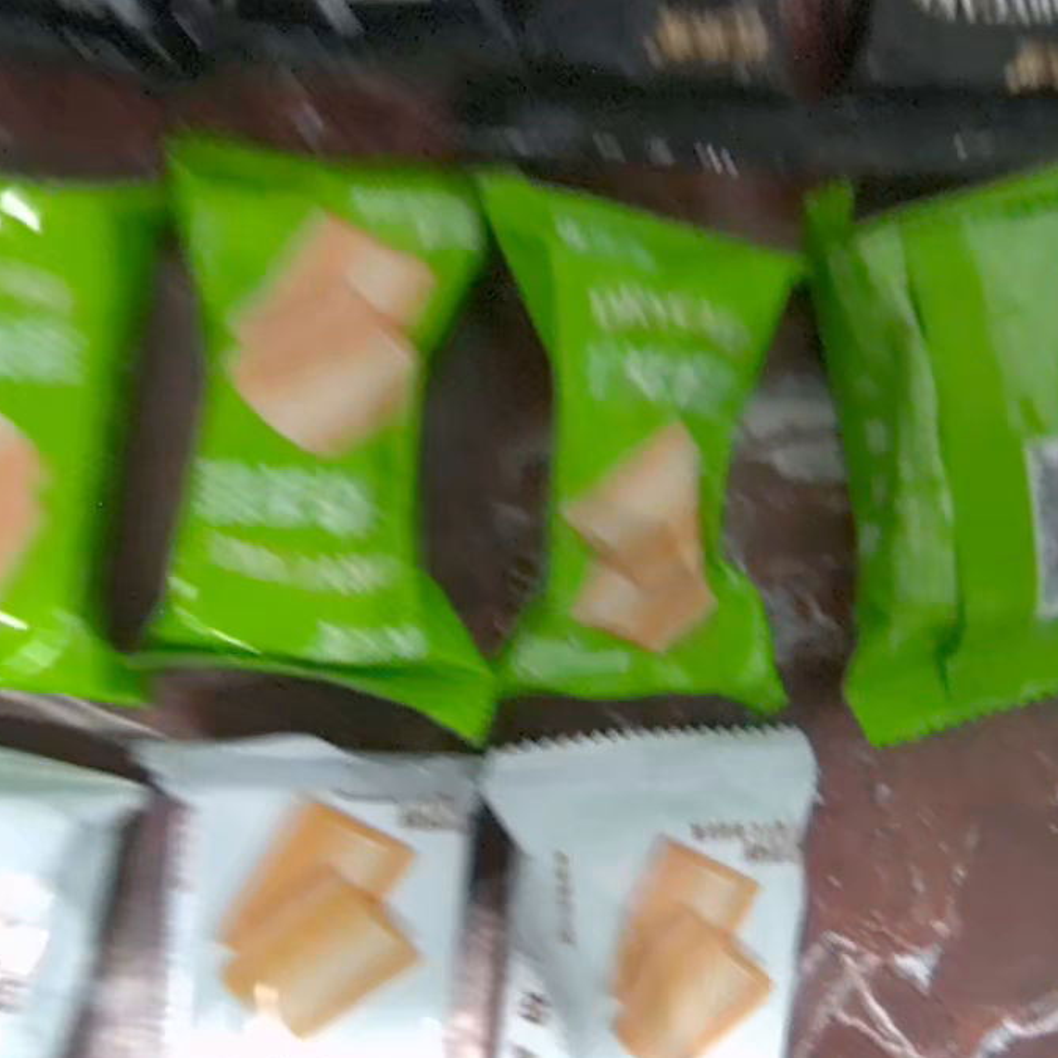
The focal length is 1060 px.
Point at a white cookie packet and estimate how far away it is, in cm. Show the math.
Location: (323, 840)
Edge pixels: (165, 1035), (445, 1035)
Size in pixels = 445 - 165 = 280 px
True size ≈ 4.1 cm
Depth = focal length * true size / size in pixels = 1060 * 4.1 / 280 = 15.5 cm
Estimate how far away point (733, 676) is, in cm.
16.5
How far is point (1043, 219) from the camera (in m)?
0.165
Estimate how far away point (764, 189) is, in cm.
18.0
